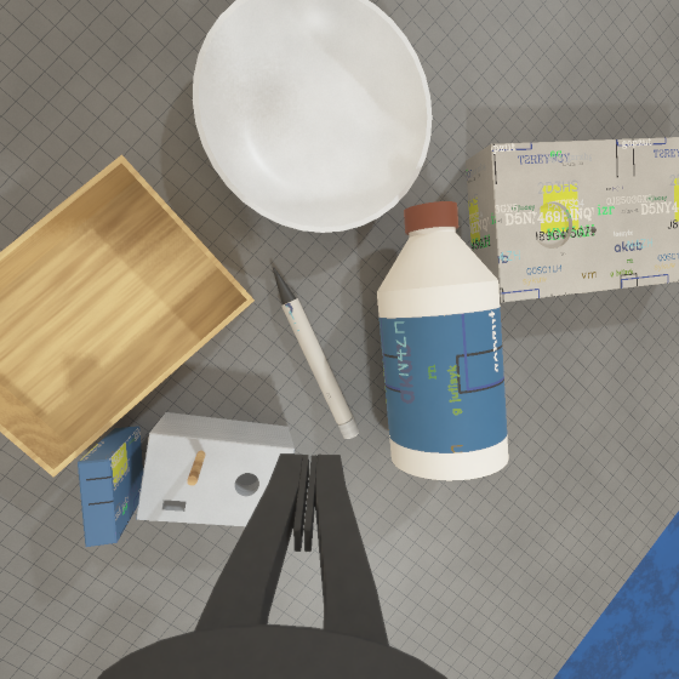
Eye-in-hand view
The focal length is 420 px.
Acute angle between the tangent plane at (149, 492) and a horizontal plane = 0°
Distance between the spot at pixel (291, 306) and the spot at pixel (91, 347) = 4.6 inches
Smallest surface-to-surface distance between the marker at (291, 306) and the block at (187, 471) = 1.1 inches
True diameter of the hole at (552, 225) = 1.1 inches
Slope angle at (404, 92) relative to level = 45°
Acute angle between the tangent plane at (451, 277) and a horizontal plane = 37°
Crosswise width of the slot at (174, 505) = 0.2 inches
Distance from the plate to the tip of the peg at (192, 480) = 1.3 inches
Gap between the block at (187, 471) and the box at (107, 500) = 0.2 inches
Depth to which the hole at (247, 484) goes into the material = 0.5 inches
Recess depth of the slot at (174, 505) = 0.2 inches
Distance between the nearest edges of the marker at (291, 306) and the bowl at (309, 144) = 1.1 inches
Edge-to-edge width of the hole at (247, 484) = 0.5 inches
